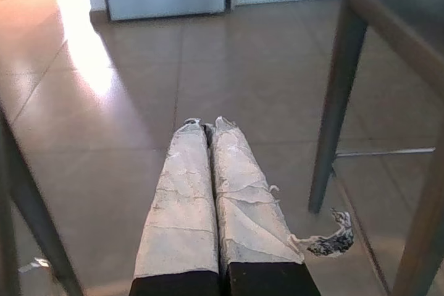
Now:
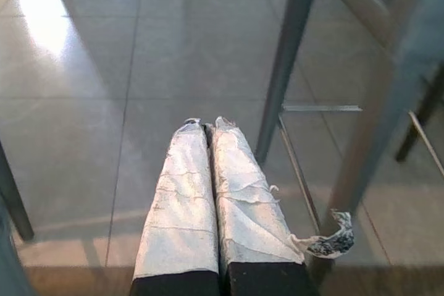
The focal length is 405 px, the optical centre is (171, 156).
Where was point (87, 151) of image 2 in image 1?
[135, 205]
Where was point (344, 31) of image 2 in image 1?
[396, 62]
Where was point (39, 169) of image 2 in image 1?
[87, 225]
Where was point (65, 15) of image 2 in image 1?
[110, 66]
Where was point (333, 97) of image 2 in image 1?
[391, 134]
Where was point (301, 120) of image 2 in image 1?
[356, 161]
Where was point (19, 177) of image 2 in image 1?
[68, 234]
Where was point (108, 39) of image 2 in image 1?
[152, 87]
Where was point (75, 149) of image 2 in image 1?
[122, 203]
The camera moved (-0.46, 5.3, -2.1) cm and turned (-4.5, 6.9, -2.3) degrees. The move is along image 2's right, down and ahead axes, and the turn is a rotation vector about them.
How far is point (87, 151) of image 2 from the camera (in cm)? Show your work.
Match in image 1: (135, 205)
Lens distortion: small
Without the rotation = (135, 205) rotated by (4.5, -6.9, 2.3) degrees = (84, 171)
Shift in y = 171 - 151 = 20 px
Pixels from centre = 171 - 156 = 15 px
Depth = (focal length · move down - pixels from centre · move ahead) / shift = (405 · 5.3 - 15 · (-2.1)) / 20 = (2146.5 - (-31.5)) / 20 = 2178 / 20 = 108.9 cm
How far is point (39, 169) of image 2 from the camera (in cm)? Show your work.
Match in image 1: (87, 225)
Lens distortion: small
Without the rotation = (87, 225) rotated by (4.5, -6.9, 2.3) degrees = (34, 190)
Shift in y = 190 - 169 = 21 px
Pixels from centre = 190 - 156 = 34 px
Depth = (focal length · move down - pixels from centre · move ahead) / shift = (405 · 5.3 - 34 · (-2.1)) / 21 = (2146.5 - (-71.4)) / 21 = 2217.9 / 21 = 105.6 cm
